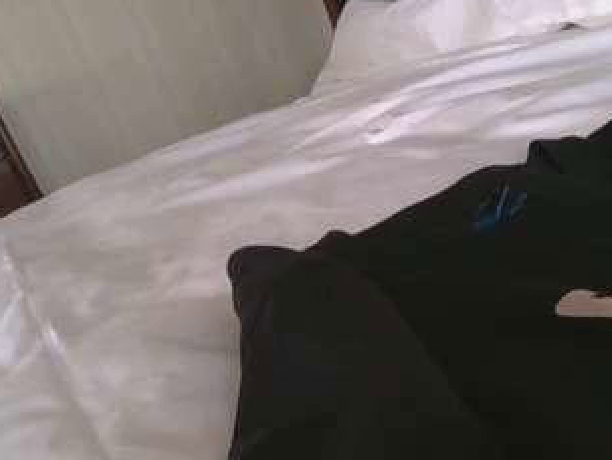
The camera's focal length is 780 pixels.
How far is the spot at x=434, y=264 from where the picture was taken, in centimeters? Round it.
About 42cm from the camera.
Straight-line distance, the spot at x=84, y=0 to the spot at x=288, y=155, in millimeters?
Somewhere around 2737mm.
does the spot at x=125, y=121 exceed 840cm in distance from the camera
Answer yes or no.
no
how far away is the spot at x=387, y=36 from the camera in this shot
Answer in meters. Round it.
The depth is 1.41m.
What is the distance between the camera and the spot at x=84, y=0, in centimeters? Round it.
About 333cm.
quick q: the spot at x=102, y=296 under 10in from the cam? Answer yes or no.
no
